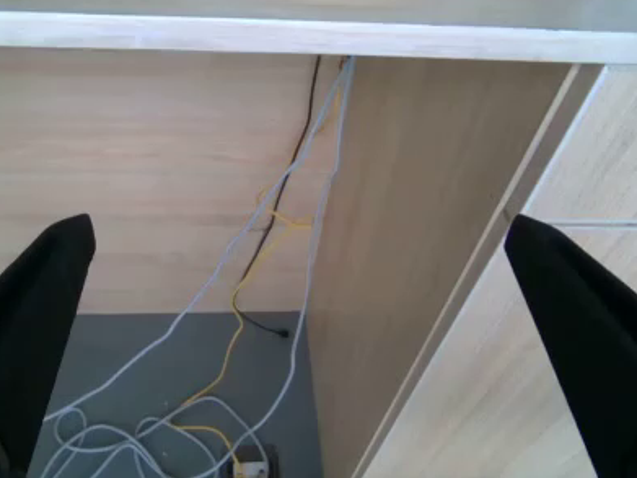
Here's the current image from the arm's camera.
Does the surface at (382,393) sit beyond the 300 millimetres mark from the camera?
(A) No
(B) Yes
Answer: B
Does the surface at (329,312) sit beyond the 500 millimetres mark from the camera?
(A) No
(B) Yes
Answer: B
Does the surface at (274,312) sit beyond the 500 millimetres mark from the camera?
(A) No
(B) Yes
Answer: B
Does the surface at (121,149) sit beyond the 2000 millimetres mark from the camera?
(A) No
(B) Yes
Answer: A
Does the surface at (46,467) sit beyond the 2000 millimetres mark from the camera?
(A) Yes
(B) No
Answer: B
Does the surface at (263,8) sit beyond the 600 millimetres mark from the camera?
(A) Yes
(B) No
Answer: B
